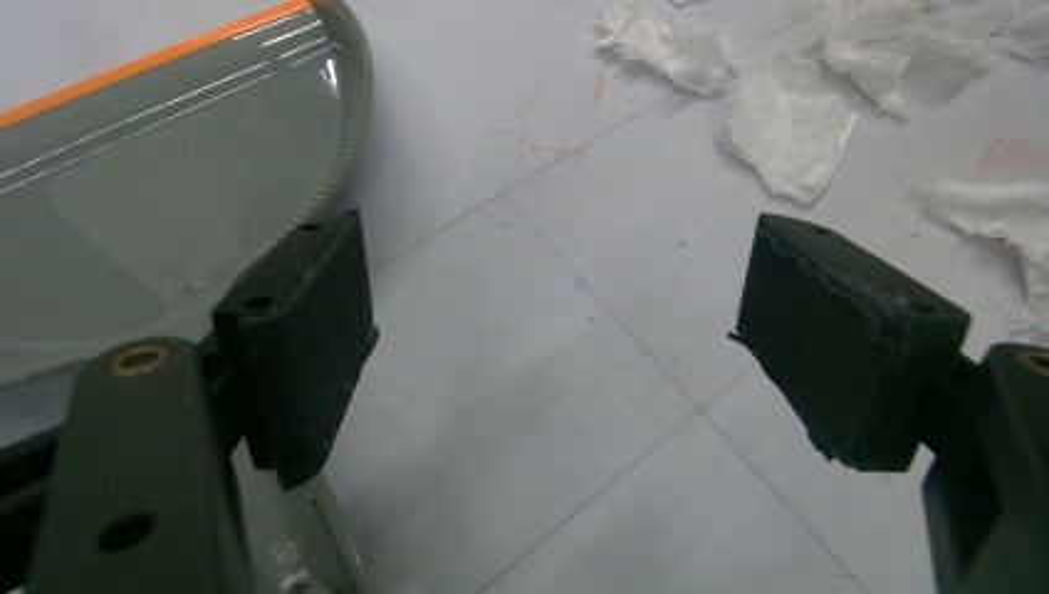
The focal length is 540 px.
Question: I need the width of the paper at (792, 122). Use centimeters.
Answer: I'd put it at 4.1 cm.

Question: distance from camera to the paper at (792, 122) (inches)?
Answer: 7.5 in from the camera.

